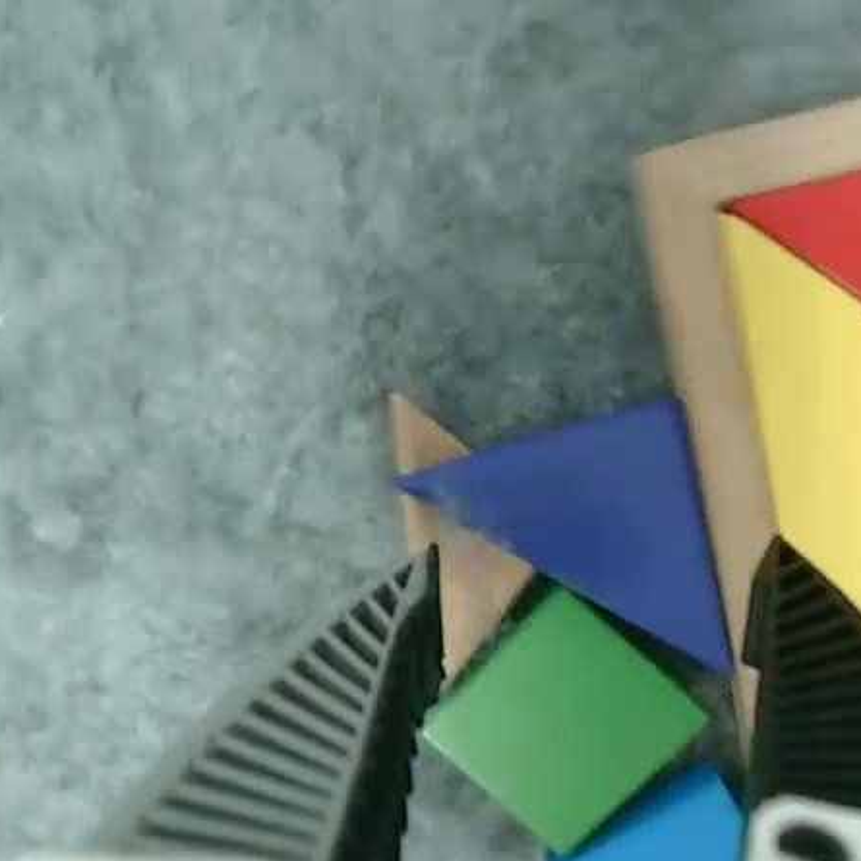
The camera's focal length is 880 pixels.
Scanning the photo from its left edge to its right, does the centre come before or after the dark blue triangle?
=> before
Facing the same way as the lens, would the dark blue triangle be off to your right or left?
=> right
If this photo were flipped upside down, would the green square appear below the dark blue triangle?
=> no
